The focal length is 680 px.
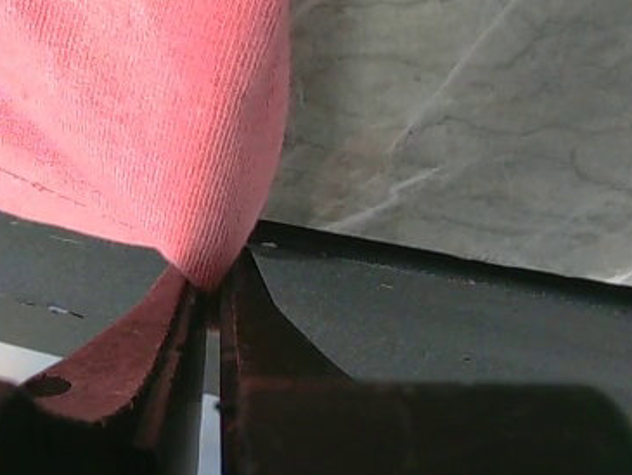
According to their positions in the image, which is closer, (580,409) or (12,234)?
(580,409)

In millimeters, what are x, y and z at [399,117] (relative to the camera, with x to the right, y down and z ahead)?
(13, -19, 106)

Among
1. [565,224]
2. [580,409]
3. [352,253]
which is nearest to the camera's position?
[580,409]

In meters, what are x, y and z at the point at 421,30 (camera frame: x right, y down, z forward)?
(0.014, -0.028, 0.091)

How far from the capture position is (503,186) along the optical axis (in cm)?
11.6

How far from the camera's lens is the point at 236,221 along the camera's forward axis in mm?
119

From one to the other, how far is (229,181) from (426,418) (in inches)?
3.11

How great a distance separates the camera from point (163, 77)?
0.096 meters

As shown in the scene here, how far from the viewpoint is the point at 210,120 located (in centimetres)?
9.8

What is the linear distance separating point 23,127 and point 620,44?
0.095 m

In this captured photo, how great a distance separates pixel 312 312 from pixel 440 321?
0.104ft

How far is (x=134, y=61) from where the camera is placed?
0.095 meters

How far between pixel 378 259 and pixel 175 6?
0.076 m

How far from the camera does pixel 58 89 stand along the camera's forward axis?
0.341 feet

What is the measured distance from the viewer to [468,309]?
0.153 meters

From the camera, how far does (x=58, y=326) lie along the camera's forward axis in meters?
0.224

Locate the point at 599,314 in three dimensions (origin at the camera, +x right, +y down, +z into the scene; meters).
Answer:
(0.056, 0.015, 0.143)

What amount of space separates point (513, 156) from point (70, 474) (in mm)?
85

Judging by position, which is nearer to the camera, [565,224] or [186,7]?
[186,7]

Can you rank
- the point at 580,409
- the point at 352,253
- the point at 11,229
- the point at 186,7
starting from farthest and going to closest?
the point at 11,229 > the point at 352,253 > the point at 186,7 > the point at 580,409

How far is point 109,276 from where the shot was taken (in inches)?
7.16

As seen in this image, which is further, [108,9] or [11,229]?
[11,229]

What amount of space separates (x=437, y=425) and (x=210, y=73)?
6.8 cm
